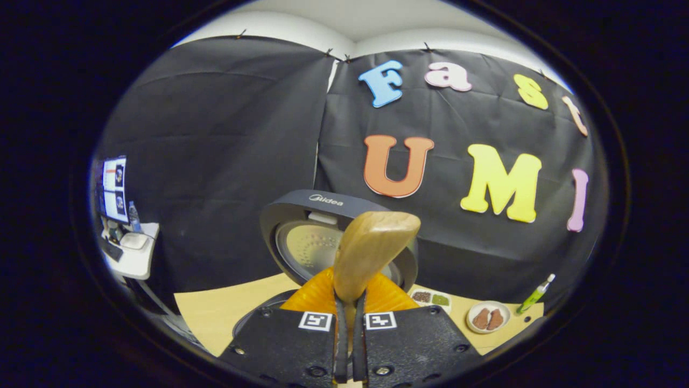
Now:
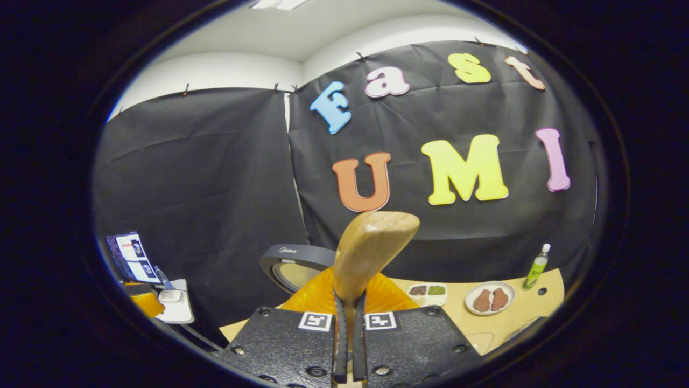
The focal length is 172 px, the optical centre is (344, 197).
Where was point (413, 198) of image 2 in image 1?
[445, 196]
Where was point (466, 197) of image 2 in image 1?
[497, 210]
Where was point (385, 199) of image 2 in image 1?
[414, 188]
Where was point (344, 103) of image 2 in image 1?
[398, 82]
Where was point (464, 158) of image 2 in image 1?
[507, 171]
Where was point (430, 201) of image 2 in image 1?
[462, 204]
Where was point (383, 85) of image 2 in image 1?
[445, 77]
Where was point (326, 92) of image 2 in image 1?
[381, 67]
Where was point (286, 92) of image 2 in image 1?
[336, 59]
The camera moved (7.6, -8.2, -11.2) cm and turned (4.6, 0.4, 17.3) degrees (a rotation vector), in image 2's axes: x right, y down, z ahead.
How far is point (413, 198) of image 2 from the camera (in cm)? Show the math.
Same point in image 1: (445, 196)
Lens distortion: too large to triangulate
Depth by eye ≈ 72.0 cm
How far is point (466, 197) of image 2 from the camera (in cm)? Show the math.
Same point in image 1: (497, 210)
Lens distortion: too large to triangulate
Depth by eye ≈ 59.2 cm
